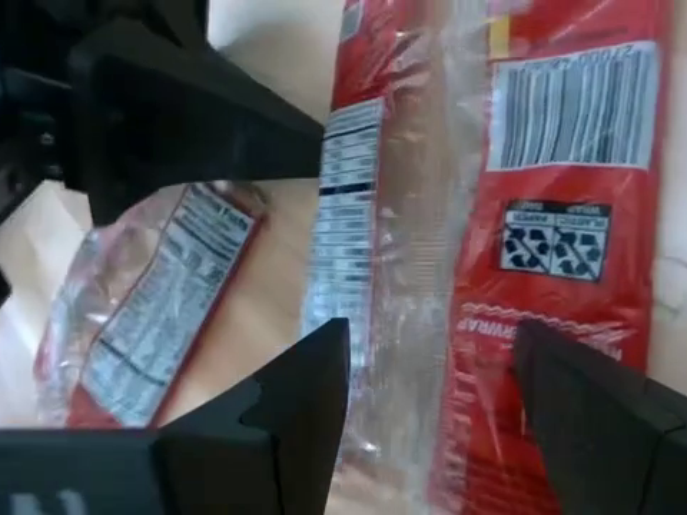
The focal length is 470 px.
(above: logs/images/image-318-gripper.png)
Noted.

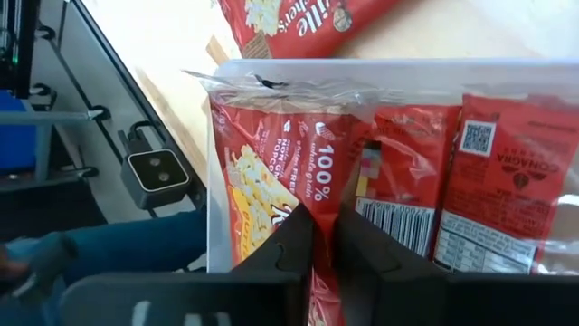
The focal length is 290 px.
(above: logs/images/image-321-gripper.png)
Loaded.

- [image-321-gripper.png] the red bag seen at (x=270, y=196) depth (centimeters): 11.1
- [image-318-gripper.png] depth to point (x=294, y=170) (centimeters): 16.7
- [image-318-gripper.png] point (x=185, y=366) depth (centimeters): 20.6
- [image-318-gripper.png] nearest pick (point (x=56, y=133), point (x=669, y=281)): point (x=669, y=281)
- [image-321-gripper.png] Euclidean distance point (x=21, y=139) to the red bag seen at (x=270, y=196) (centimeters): 270.2
